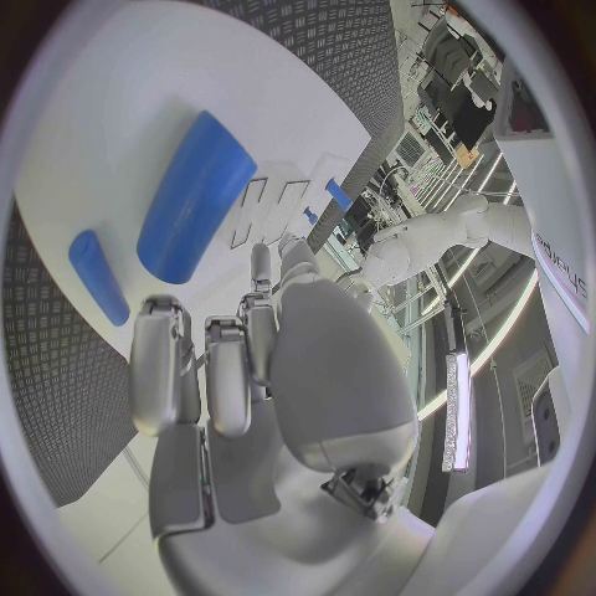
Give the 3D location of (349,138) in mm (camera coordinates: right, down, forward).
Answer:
(75, -169, 176)

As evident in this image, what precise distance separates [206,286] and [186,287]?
2.7 cm

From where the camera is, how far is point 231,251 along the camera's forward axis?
0.150 meters

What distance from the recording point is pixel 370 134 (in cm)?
21.8

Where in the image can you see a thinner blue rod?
(98, 277)

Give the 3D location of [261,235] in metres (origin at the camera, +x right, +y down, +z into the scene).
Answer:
(-0.034, -0.052, 0.170)

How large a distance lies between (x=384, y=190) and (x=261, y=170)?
2.446 feet

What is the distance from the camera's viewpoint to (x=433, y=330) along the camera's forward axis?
261.8 centimetres

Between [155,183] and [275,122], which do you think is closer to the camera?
[155,183]

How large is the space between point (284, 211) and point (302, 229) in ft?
0.370

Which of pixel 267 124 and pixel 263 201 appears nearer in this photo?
pixel 267 124

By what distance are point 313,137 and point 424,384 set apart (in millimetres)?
3147

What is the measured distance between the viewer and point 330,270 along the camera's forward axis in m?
1.437

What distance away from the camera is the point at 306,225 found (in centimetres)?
28.8

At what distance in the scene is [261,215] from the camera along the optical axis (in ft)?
0.464

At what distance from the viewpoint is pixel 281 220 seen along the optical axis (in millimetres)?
181

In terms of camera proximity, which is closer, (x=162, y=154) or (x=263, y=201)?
(x=162, y=154)

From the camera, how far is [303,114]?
0.097m
